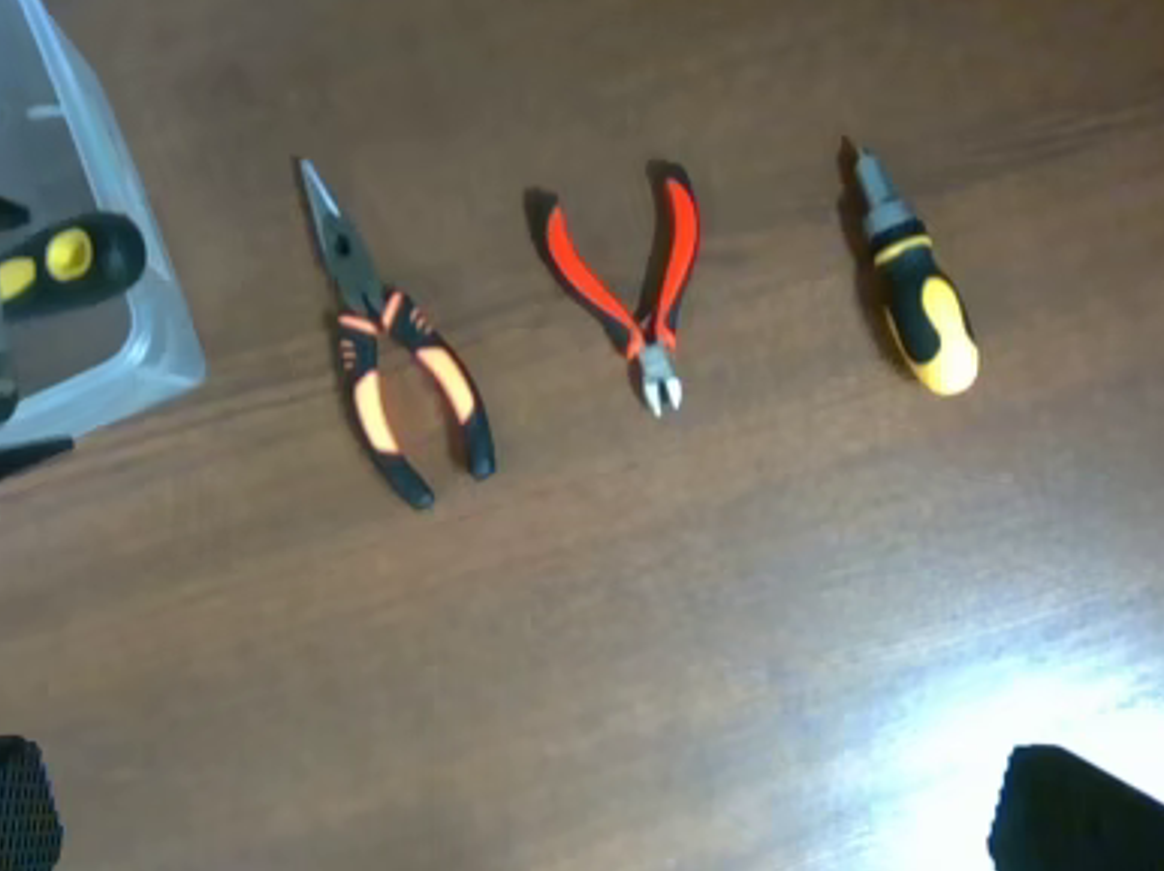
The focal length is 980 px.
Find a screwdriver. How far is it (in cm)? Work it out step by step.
Position in the image: (930, 320)
Edges: (853, 171), (963, 389)
Apparent span = √((963 - 853)² + (389 - 171)²) = 244 px
Real span ≈ 11.1 cm
Depth = focal length × real span / apparent span = 980 × 11.1 / 244 = 44.6 cm
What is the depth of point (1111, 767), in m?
0.420
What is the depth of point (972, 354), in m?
0.419
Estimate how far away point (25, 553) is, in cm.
43.8
